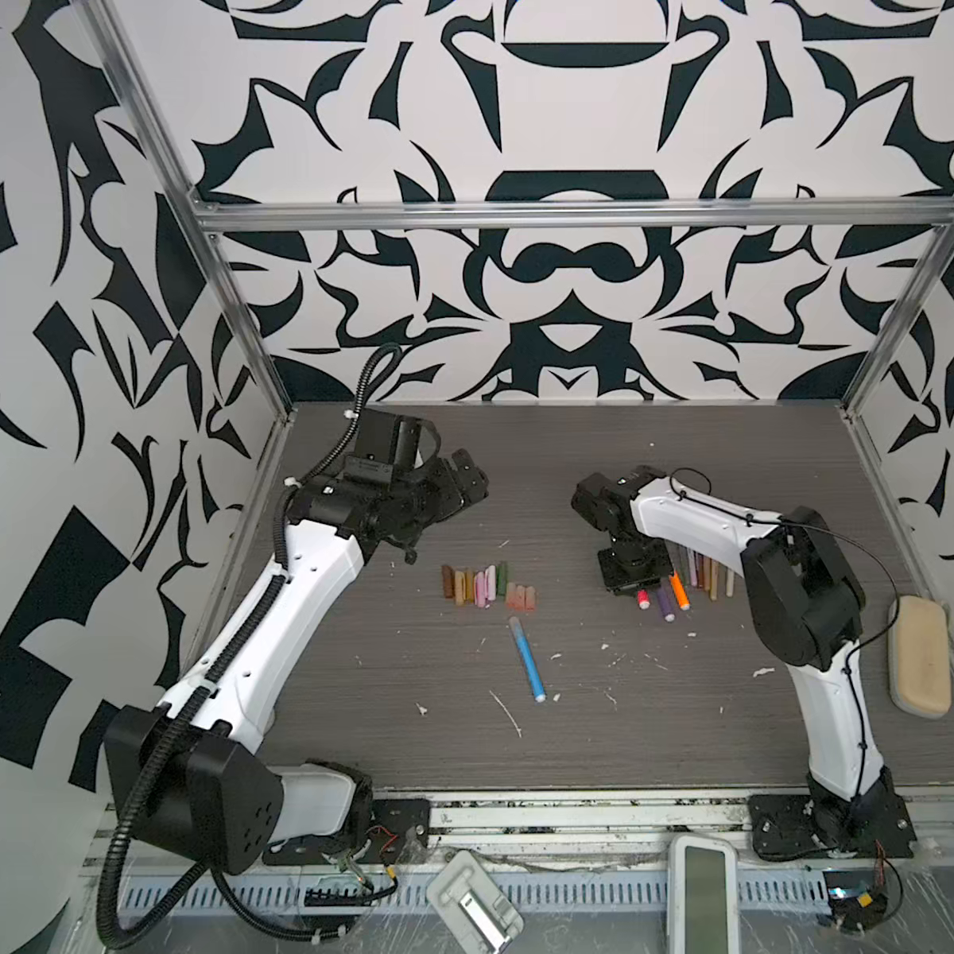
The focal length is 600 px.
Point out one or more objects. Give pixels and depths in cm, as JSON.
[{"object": "white rectangular tablet device", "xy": [703, 905], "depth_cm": 66.6}, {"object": "blue highlighter pen", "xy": [518, 634], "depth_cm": 90.6}, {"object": "small circuit board", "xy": [851, 895], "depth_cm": 71.9}, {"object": "white clamp bracket", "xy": [463, 895], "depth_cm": 68.8}]
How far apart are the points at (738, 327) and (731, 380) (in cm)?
12.4
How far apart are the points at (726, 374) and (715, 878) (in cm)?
87.0
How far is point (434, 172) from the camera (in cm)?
91.8
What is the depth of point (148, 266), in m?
0.887
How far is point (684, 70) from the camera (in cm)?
81.2
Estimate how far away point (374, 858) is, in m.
0.727
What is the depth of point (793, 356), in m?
1.192
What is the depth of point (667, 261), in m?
1.044
